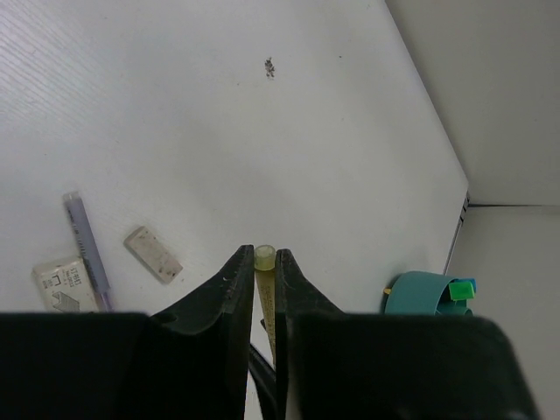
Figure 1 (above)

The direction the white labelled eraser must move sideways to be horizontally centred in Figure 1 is right.
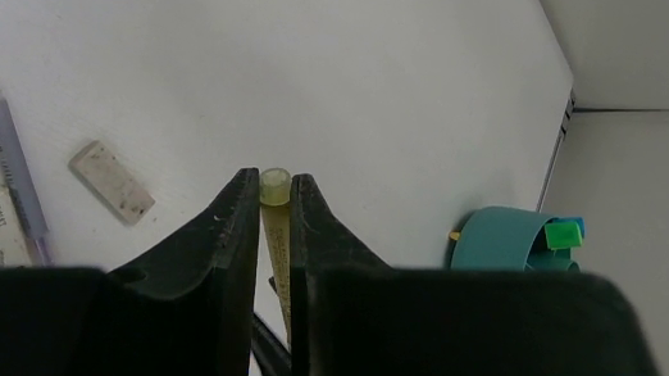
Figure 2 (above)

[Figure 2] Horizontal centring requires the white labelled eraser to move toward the right.
